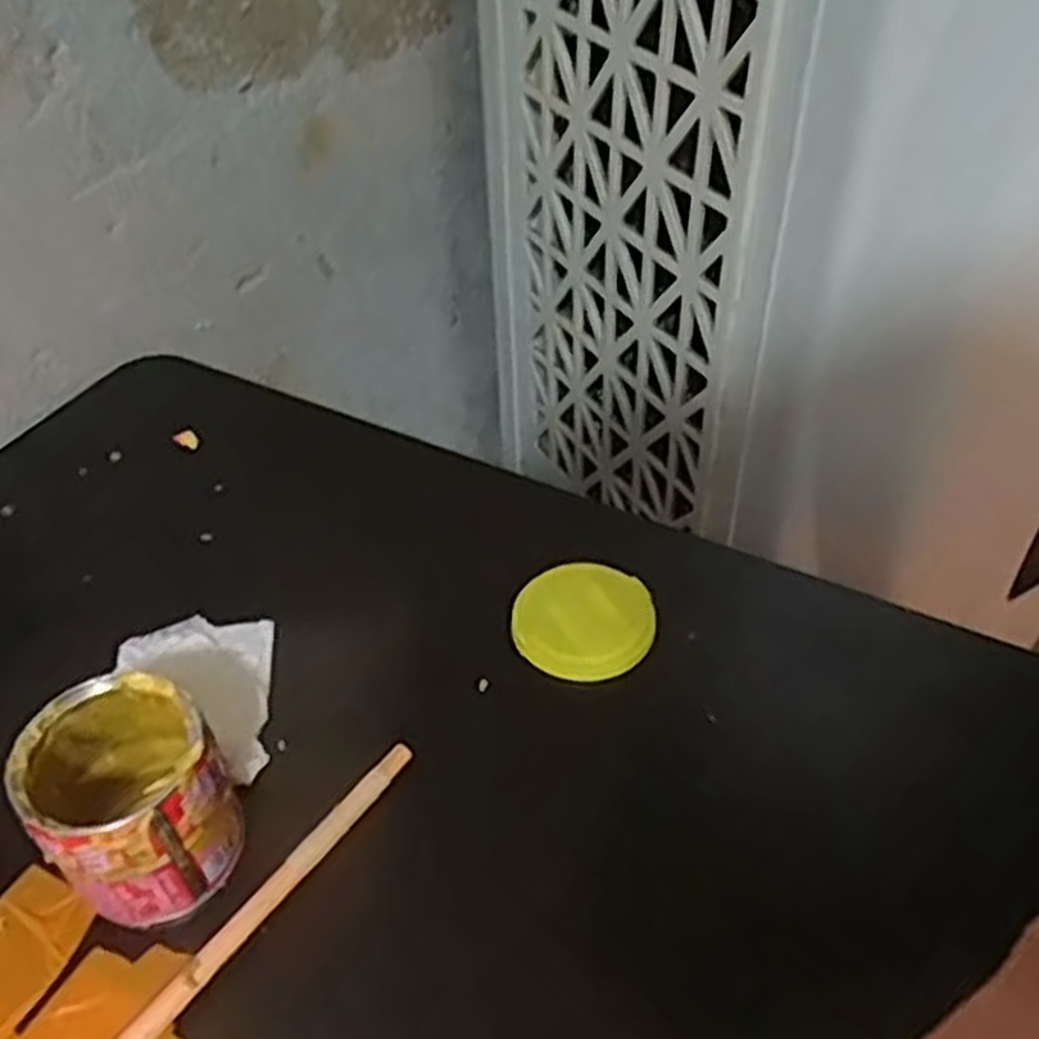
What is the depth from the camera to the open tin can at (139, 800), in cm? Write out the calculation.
Edges: (57, 696), (199, 908)
True size across the line of sight: about 9.3 cm
Apparent size = sqrt((199 - 57)^2 + (908 - 696)^2) = 255 px
Focal length: about 980 px
Depth = focal length * true size / apparent size = 980 * 9.3 / 255 = 35.7 cm
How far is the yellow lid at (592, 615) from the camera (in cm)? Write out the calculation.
Edges: (509, 622), (657, 622)
True size across the line of sight: about 6.7 cm
Apparent size = 657 - 509 = 148 px
Depth = focal length * true size / apparent size = 980 * 6.7 / 148 = 44.4 cm
